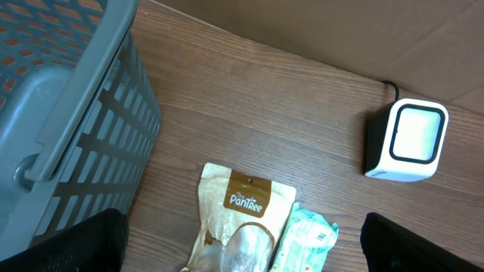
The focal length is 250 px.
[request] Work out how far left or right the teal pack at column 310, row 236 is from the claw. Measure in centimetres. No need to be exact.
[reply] Right 10 cm
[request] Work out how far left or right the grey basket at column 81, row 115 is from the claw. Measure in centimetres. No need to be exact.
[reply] Left 10 cm
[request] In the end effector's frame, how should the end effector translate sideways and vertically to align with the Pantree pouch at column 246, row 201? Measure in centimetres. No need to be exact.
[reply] Right 1 cm, then down 18 cm
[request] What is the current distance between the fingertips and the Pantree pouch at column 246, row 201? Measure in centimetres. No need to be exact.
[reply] 28 cm
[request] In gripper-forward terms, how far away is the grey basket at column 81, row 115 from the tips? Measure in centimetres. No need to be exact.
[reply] 7 cm
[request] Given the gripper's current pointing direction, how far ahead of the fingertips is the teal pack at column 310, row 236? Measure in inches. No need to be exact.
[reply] 8 in
